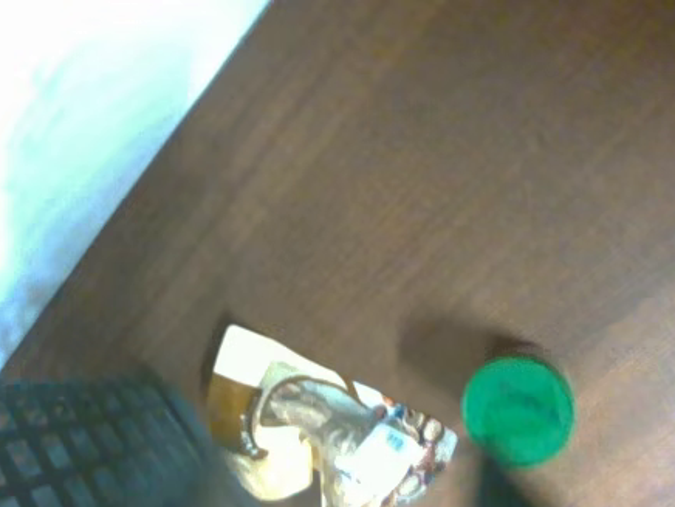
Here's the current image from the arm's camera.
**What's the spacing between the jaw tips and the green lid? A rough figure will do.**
9 in

